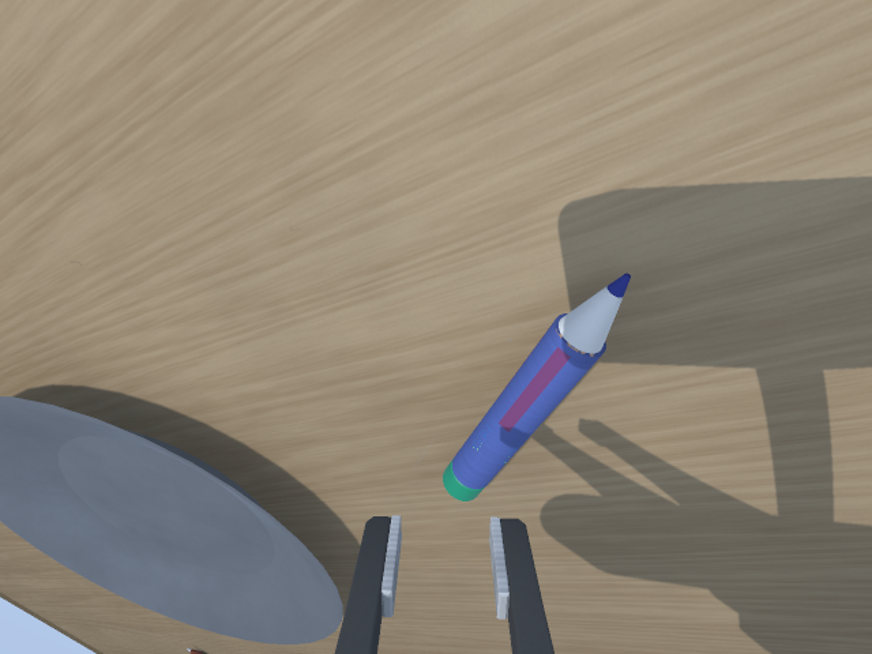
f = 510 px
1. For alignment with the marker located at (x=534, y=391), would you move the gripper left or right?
right
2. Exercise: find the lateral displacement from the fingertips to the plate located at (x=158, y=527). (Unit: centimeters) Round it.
left by 18 centimeters
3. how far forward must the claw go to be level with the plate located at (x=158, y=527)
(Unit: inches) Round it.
7 inches
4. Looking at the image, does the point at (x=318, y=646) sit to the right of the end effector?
no
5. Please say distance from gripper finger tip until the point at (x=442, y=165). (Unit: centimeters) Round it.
9 centimeters
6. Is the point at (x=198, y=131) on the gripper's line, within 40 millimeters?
no
